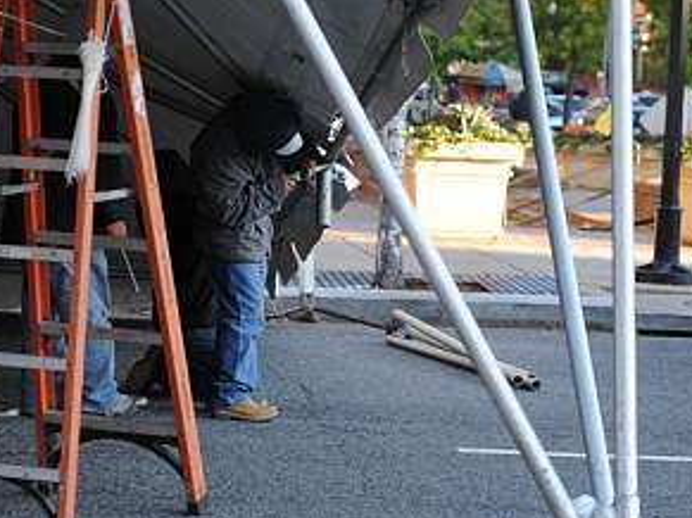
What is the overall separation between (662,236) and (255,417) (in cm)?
739

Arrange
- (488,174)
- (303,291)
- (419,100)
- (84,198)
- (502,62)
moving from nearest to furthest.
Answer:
1. (84,198)
2. (303,291)
3. (488,174)
4. (419,100)
5. (502,62)

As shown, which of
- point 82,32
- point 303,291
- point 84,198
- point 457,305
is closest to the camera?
point 457,305

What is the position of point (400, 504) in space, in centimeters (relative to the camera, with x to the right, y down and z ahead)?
(22, 100, 793)

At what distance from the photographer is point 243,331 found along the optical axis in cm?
955

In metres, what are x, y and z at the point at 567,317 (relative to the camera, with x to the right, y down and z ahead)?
(0.68, 0.18, 6.00)

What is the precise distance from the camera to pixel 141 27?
961 centimetres

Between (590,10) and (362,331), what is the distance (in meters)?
34.7

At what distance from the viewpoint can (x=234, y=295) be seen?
31.1 feet

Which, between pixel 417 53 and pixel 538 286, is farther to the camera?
pixel 538 286

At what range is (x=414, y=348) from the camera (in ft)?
40.0

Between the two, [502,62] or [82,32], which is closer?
[82,32]

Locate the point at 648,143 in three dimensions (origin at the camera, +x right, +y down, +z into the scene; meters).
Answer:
(3.97, -1.52, 25.69)

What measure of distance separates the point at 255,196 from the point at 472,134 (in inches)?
453

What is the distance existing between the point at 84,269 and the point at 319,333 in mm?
6123

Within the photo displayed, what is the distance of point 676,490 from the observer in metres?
8.56

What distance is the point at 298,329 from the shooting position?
1317 centimetres

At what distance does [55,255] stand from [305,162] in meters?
3.14

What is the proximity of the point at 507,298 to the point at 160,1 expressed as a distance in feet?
20.2

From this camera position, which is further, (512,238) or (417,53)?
(512,238)

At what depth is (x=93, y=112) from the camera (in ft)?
23.3

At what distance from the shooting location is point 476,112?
21476 mm

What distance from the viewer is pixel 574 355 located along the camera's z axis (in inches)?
232
